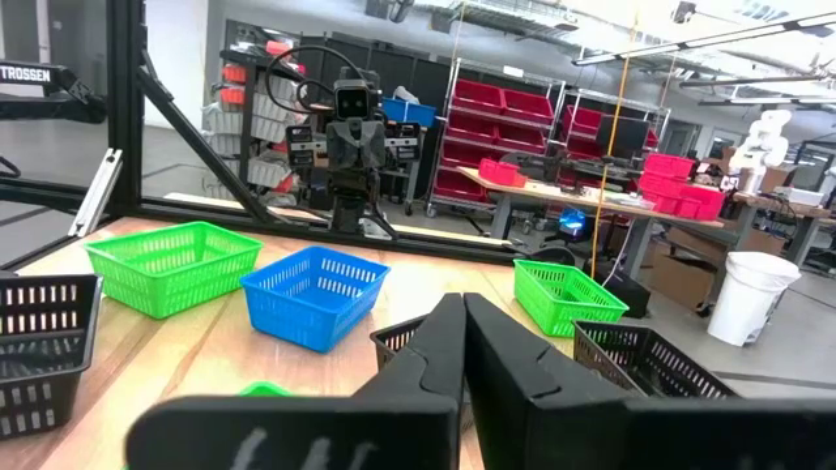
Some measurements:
1. A puck slides from the green basket @ column 152, row 282 horizontally toward the right border of the image. Will it go over the image's central vertical line?
yes
2. If you stood in front of the camera, facing it, which way, right or left, would you turn your head to look straight at the black basket @ column 47, row 304?
right
